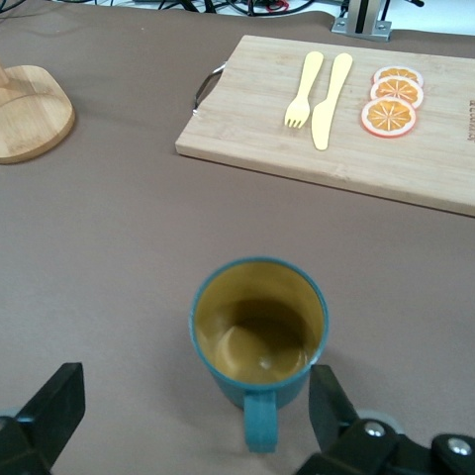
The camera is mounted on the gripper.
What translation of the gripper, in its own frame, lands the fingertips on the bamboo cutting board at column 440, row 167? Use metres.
Right by 0.229 m, then up by 0.117 m, then forward by 0.226 m.

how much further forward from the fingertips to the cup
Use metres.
0.160 m.

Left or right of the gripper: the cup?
Right.

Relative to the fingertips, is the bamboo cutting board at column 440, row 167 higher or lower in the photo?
Higher.

